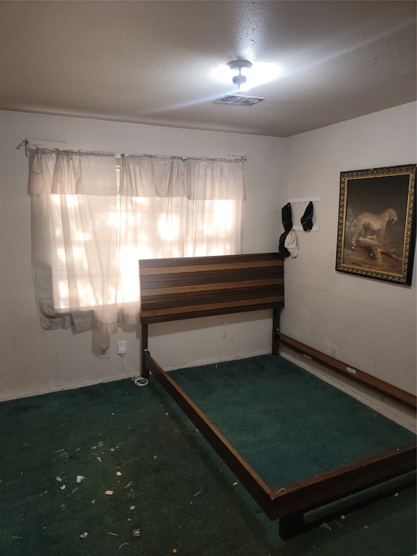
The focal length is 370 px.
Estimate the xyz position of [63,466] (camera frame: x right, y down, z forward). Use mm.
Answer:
(-1013, 1316, 2602)

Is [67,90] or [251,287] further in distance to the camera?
[251,287]

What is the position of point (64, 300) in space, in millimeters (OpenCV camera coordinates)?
(-1381, 213, 3578)

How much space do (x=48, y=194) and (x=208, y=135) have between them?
1750mm

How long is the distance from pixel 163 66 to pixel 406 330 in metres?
2.67

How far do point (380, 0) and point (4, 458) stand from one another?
3431 mm

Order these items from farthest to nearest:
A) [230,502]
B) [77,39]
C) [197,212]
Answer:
[197,212] → [230,502] → [77,39]

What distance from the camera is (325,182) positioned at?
380 centimetres

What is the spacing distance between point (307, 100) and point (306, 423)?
2.60 meters

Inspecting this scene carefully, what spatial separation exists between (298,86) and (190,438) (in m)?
2.67

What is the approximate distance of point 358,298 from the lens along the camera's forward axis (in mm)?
3494

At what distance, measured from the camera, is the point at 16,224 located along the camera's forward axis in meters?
3.33

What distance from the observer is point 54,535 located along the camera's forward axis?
205cm

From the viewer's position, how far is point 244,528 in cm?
211

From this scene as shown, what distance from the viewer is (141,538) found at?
2.03 m

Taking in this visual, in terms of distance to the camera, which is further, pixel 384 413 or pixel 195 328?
pixel 195 328

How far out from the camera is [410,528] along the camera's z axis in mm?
2131

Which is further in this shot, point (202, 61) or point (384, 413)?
point (384, 413)

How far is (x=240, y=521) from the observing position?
215cm

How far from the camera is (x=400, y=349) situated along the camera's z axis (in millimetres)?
3135

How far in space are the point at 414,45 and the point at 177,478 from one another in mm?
2869

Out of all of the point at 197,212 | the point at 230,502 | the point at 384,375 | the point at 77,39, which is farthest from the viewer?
the point at 197,212

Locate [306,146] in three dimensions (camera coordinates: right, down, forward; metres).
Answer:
(1.06, -1.43, 4.04)
